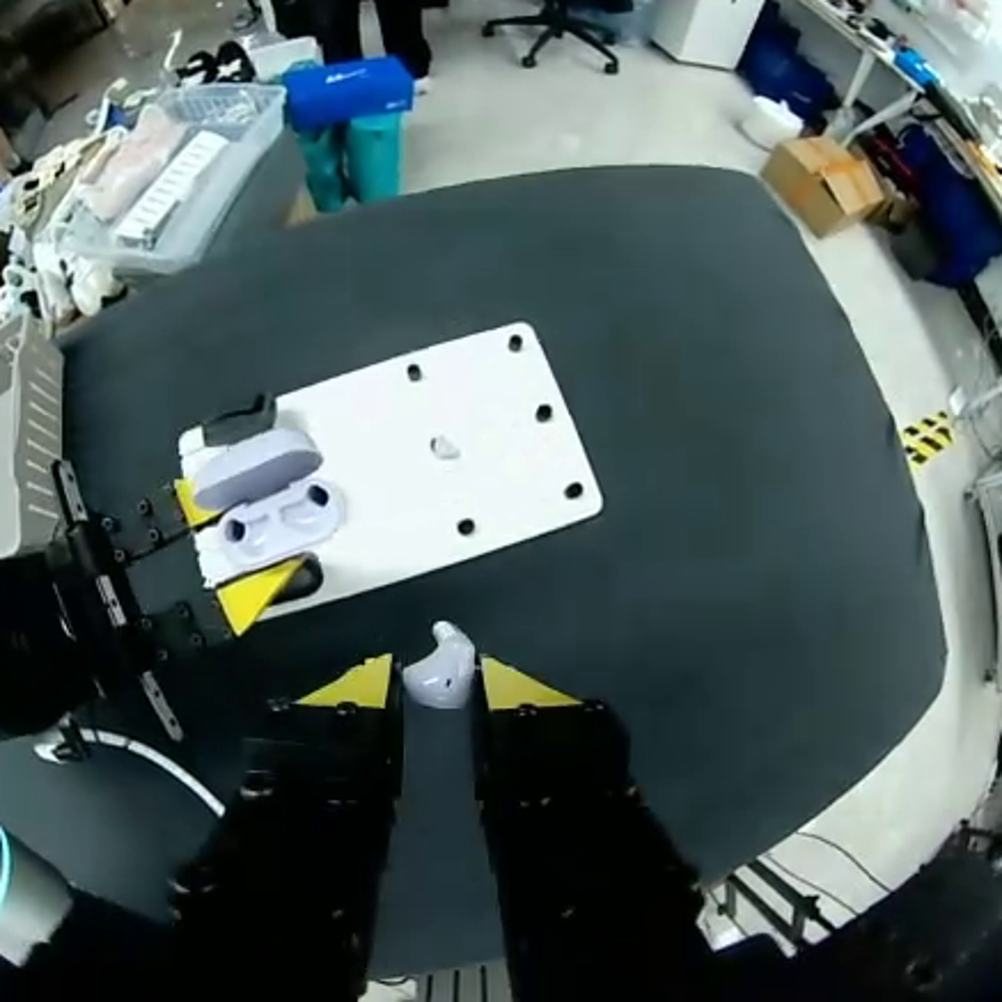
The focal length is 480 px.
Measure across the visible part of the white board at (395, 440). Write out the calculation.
True span ≈ 15.8 cm
Edge pixels: (371, 368), (438, 568)
Span in pixels = sqrt((438 - 371)^2 + (568 - 368)^2) = 211 px
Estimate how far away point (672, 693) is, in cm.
30.9
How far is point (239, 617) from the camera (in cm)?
16.7
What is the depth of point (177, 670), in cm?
32.2
